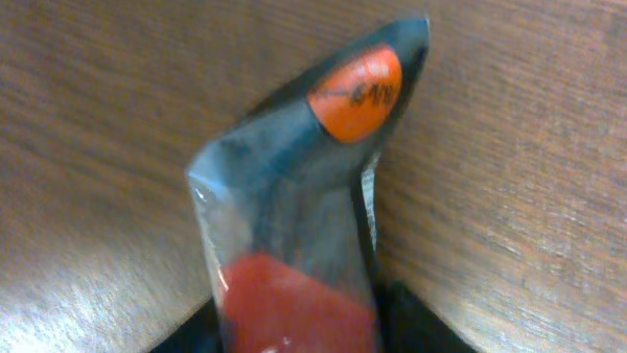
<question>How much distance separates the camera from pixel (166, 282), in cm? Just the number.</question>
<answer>11.2</answer>
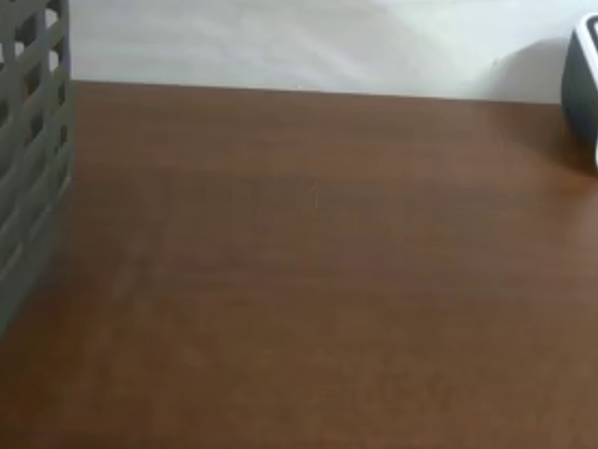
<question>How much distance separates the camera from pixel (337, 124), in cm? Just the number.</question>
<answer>56.9</answer>
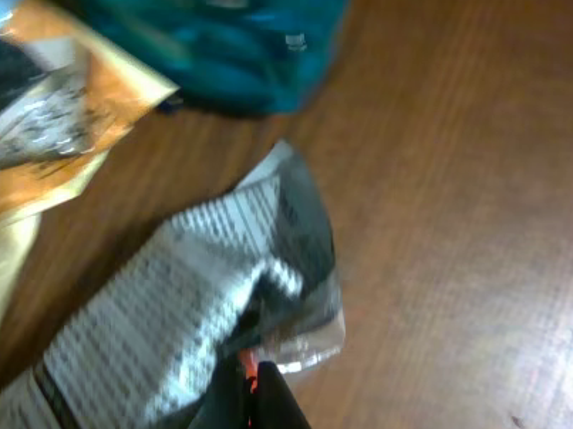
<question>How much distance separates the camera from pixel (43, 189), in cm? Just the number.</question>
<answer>10.9</answer>
